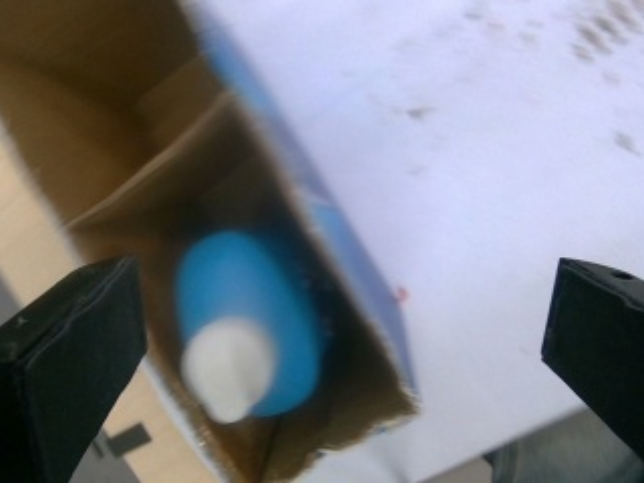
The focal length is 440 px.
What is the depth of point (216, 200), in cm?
34.3
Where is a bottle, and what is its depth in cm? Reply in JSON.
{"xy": [252, 331], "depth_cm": 16.0}
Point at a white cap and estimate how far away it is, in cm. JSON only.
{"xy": [228, 357], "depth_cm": 14.9}
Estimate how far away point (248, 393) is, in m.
0.149
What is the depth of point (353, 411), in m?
0.215
